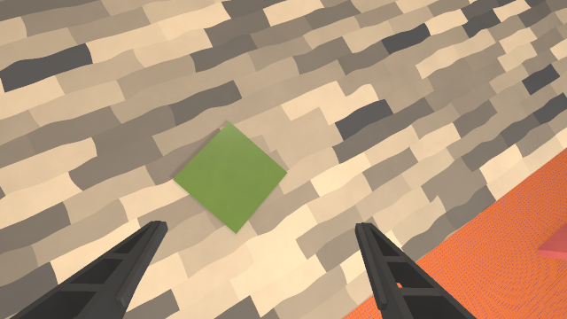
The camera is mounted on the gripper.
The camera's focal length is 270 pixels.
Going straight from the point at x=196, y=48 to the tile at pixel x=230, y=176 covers 168 millimetres.
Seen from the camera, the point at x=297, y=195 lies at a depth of 330 millimetres.
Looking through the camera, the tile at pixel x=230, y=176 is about 314 millimetres away.
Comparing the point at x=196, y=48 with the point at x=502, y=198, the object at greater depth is the point at x=502, y=198.
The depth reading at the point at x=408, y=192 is 365 millimetres.
